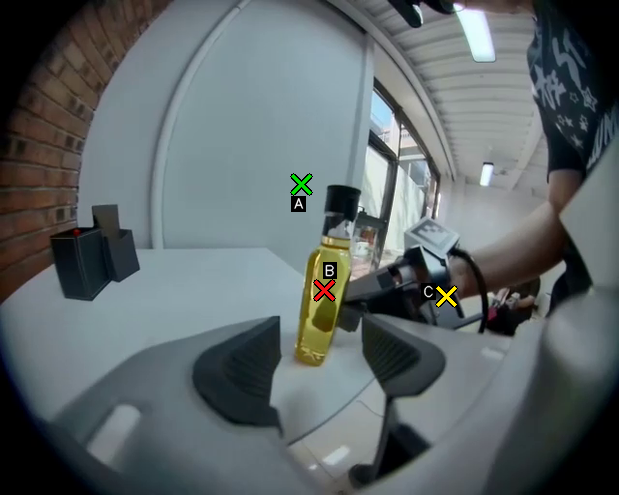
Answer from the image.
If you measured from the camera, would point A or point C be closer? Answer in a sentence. Out of point A and point C, closest to the camera is point C.
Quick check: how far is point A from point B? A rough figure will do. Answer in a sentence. Going straight from point A to point B covers 62 cm.
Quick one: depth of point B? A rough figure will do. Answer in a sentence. The distance from the camera to point B is 14 cm.
